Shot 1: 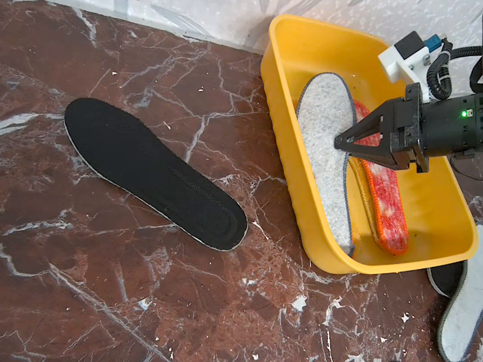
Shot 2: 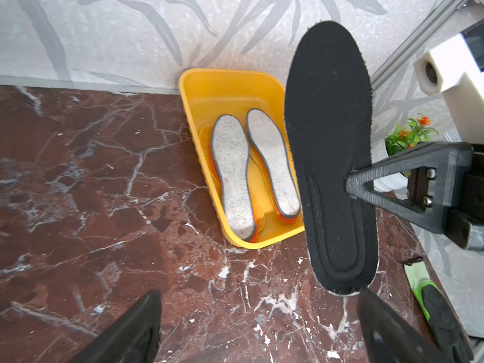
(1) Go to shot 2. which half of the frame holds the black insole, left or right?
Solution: Right.
